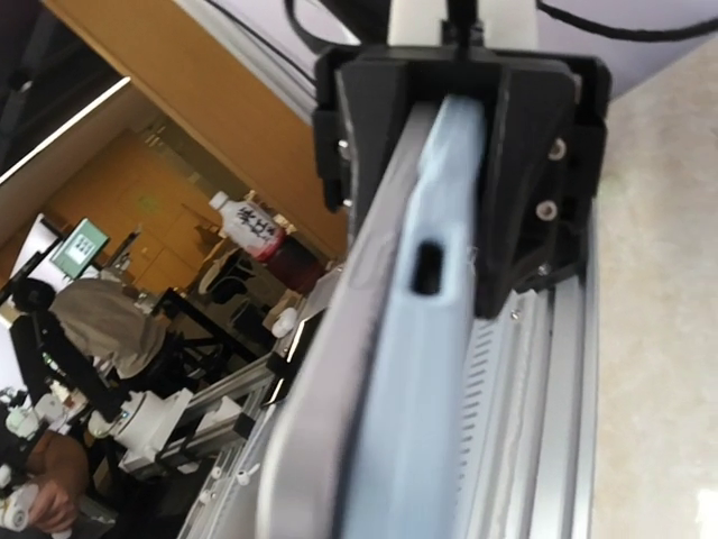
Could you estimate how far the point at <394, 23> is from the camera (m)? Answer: I'd estimate 0.190 metres.
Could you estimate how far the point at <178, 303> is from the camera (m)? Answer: I'd estimate 3.435 metres.
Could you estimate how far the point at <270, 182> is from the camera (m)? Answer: I'd estimate 1.666 metres.
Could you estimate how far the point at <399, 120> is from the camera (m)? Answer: I'd estimate 0.150 metres.
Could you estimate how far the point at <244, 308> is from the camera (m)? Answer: I'd estimate 3.578 metres.
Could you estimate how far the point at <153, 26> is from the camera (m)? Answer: I'd estimate 1.444 metres.
